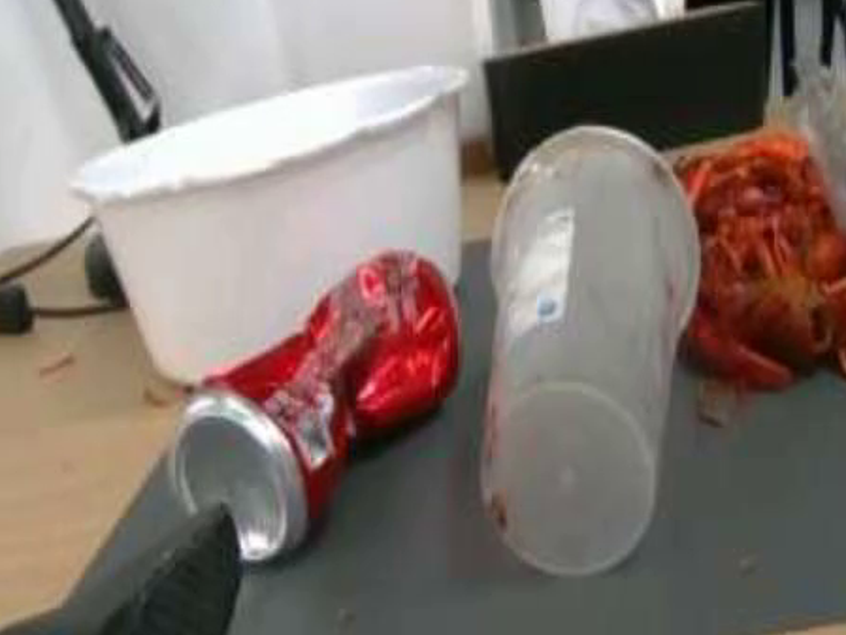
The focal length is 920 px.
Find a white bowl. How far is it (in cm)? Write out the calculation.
Position in the image: (238, 211)
Edge pixels: (121, 278), (459, 147)
Size in pixels = √((459 - 121)² + (278 - 147)²) = 362 px
True size ≈ 19.0 cm
Distance from the camera = focal length × true size / size in pixels = 920 × 19.0 / 362 = 48.3 cm
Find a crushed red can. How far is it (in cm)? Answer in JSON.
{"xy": [264, 438], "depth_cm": 32.9}
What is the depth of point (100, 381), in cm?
55.7
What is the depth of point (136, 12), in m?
0.828
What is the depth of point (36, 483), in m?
0.455
